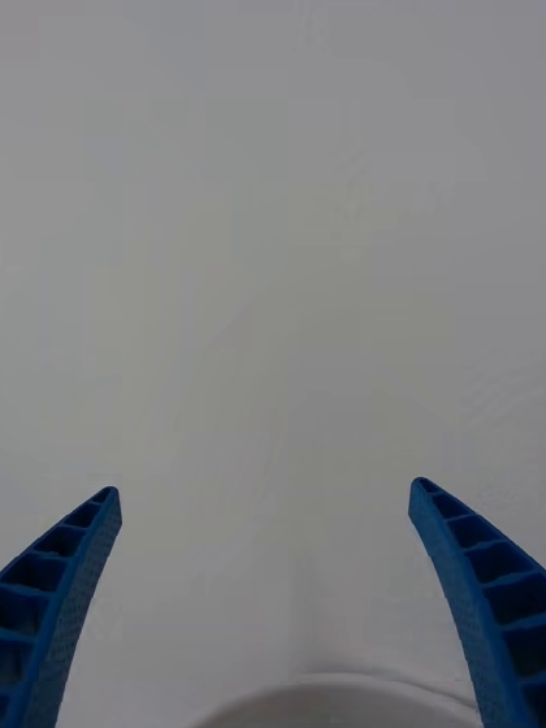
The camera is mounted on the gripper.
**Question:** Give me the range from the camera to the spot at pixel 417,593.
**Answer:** The spot at pixel 417,593 lies at roughly 8 inches from the camera.

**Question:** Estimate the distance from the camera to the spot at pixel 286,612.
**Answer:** The distance between the lens and the spot at pixel 286,612 is 10 inches.

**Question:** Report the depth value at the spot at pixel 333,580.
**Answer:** The depth of the spot at pixel 333,580 is 9 inches.

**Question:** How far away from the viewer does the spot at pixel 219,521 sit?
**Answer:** The depth of the spot at pixel 219,521 is 10 inches.

